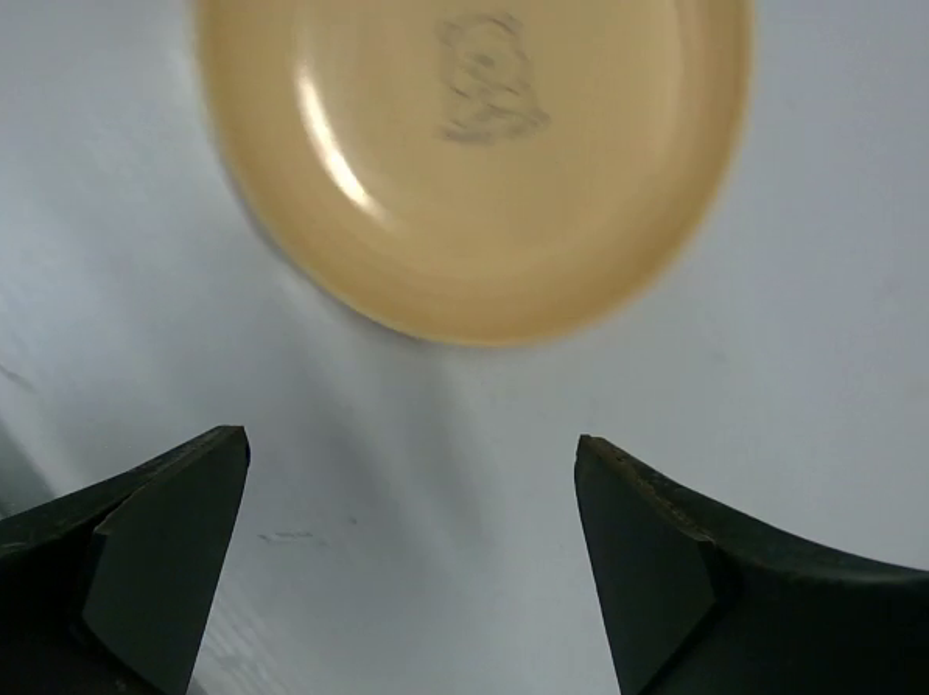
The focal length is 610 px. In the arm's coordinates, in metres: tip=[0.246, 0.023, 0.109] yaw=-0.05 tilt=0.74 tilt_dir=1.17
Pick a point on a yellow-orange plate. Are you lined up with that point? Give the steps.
Yellow-orange plate: at (481, 170)
Where the gripper would land if lowered straight down: (340, 373)
Error right in the picture ≈ 0.056 m
Error up in the picture ≈ 0.079 m
Picture right, in the arm's axes = (cos(yaw), sin(yaw)) = (cos(-0.05), sin(-0.05)) = (0.999, -0.050)
Picture up, in the arm's axes = (-sin(yaw), cos(yaw)) = (0.050, 0.999)
Move = error right × picture right + error up × picture up = 0.056 × (0.999, -0.050) + 0.079 × (0.050, 0.999) = (0.060, 0.076) m
Goal = tip + move = (0.246, 0.023) + (0.060, 0.076) = (0.306, 0.099) m
Length of the move = √(0.060² + 0.076²) = 0.097 m
Lined up (within 0.02 m)? 0.097 ≥ 0.02, so no
